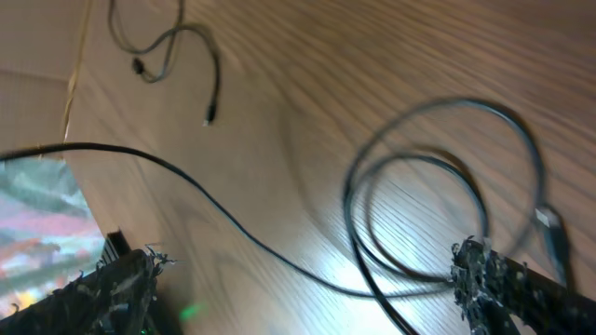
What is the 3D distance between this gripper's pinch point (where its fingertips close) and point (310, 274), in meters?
0.211

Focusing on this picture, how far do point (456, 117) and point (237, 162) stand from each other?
23.2 centimetres

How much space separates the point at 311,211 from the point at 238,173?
10.8 cm

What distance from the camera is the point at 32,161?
2.444ft

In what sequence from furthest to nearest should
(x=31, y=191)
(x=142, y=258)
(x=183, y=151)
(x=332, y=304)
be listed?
(x=31, y=191), (x=183, y=151), (x=332, y=304), (x=142, y=258)

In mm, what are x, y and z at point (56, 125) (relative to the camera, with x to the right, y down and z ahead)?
(-574, -98, 718)

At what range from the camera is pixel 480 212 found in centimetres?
20.3

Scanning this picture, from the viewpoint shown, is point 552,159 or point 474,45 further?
point 474,45

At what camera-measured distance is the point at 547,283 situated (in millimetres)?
68

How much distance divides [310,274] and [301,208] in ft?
0.208

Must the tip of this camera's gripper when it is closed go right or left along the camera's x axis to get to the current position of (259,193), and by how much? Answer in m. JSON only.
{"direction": "left", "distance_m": 0.039}

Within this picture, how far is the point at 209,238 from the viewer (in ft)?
1.276

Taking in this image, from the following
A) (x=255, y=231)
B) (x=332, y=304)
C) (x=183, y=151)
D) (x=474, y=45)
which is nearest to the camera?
(x=474, y=45)

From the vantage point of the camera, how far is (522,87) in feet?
0.617

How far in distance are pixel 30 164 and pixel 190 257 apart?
62.4 centimetres

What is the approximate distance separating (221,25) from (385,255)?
31.6 centimetres

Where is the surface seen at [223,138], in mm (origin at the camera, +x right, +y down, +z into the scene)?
(-88, -34, 367)

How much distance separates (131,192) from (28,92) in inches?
14.79

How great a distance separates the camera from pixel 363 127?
0.255 metres

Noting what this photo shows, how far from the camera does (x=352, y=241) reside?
0.863ft

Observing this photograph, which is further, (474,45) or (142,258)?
(474,45)

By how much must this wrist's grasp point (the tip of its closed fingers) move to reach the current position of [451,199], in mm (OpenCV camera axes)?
(112, -11, 120)

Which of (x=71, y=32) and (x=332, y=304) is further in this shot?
(x=71, y=32)

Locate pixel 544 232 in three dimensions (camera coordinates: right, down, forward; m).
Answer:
(0.152, 0.040, 0.182)

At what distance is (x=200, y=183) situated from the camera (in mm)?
398

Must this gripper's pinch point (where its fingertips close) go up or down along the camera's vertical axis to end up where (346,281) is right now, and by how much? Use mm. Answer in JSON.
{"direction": "down", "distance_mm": 68}

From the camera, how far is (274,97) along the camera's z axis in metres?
0.315
